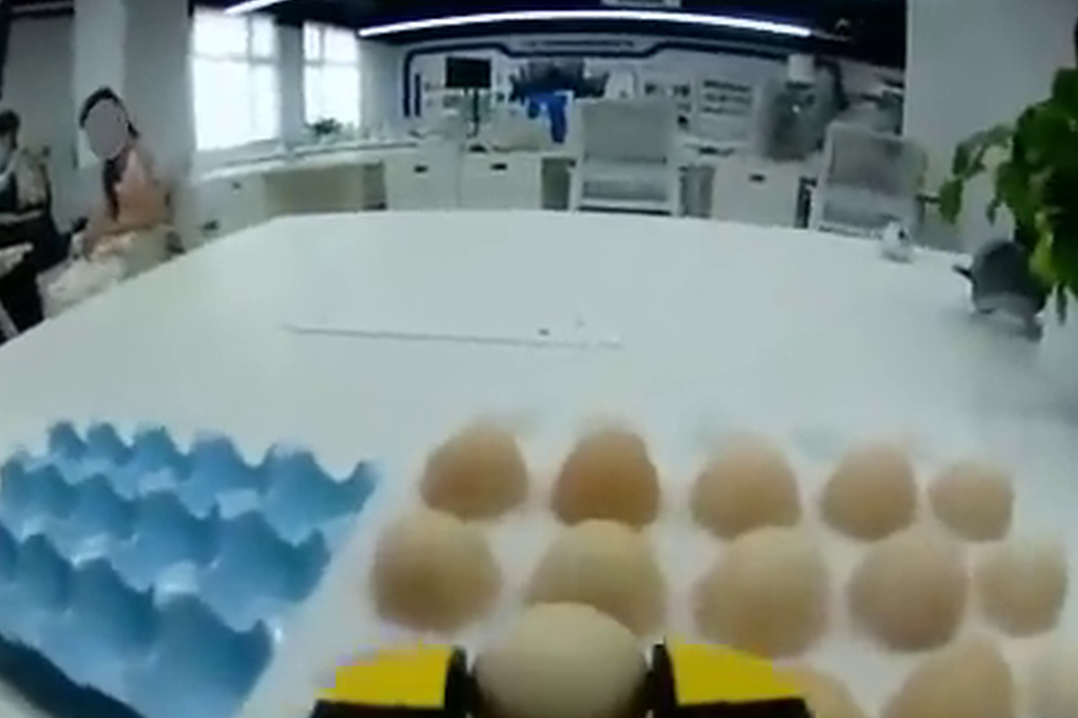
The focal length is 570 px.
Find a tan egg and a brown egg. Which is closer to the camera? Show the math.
Tan egg: at (599, 563), depth ≈ 16.7 cm
Brown egg: at (604, 481), depth ≈ 20.5 cm
Compare the depths: 16.7 < 20.5
Closer to the camera: tan egg
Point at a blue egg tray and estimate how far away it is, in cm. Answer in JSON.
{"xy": [146, 563], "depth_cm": 17.6}
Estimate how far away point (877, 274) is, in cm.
66.5
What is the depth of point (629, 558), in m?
0.167
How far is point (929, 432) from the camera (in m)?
0.311
